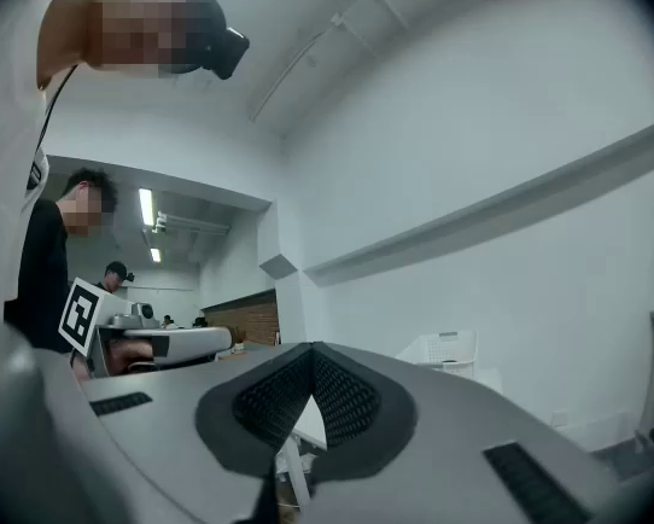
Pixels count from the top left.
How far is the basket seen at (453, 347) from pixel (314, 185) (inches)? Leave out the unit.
57.9
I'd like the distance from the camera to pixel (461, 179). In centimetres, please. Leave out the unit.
72.5
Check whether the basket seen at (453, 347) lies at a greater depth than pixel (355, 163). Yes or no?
No.
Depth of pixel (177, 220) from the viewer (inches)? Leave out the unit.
105.4
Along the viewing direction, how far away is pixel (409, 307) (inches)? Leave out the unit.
41.1
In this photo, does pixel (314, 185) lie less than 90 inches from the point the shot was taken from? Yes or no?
Yes.
